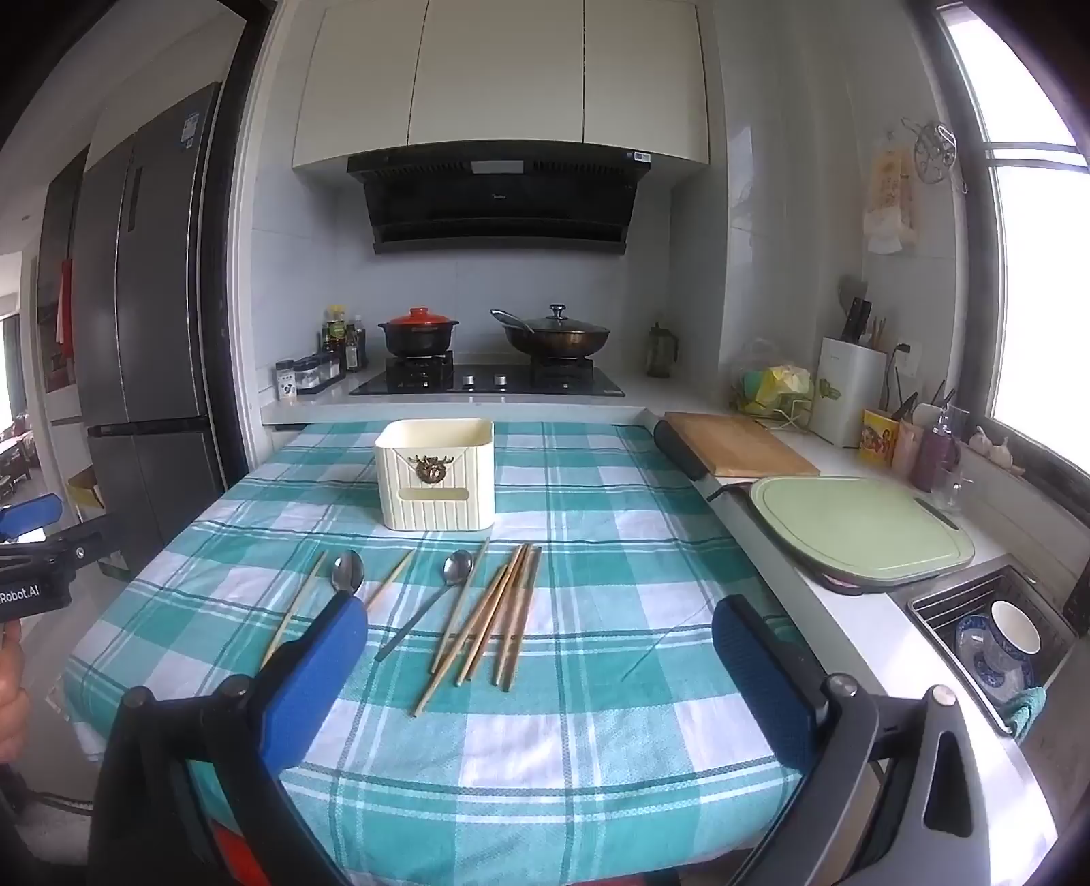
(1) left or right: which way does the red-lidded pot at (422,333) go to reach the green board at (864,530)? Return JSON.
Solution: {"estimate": "right"}
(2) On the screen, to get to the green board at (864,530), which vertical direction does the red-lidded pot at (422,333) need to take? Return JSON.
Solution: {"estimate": "down"}
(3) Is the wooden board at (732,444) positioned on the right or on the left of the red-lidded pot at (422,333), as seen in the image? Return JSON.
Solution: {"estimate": "right"}
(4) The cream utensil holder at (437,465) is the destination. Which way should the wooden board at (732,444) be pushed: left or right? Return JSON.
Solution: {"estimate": "left"}
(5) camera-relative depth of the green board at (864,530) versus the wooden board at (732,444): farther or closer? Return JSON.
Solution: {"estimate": "closer"}
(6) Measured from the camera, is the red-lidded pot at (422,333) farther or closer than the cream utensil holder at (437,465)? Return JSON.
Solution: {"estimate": "farther"}
